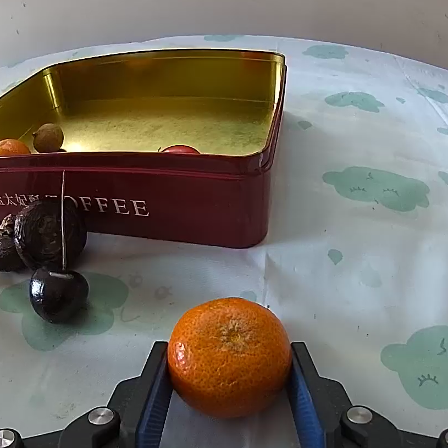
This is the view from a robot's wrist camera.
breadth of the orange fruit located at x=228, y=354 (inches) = 1.5
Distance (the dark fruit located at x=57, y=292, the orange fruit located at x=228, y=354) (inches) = 3.1
